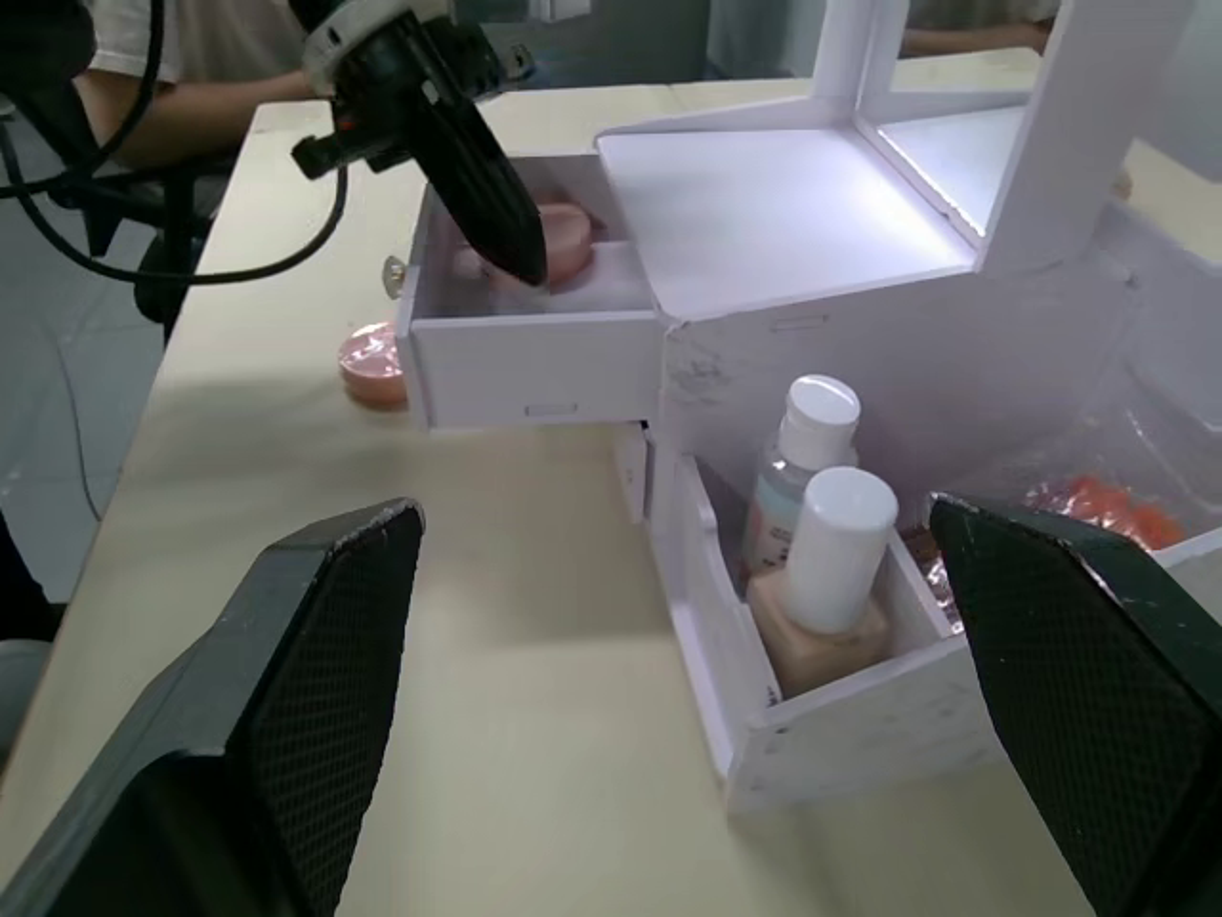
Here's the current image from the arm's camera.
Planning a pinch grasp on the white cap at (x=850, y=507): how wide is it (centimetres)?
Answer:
About 2.2cm.
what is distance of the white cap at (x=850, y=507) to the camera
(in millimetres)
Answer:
About 194mm.
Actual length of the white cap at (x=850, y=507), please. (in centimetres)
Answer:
About 4.7cm.
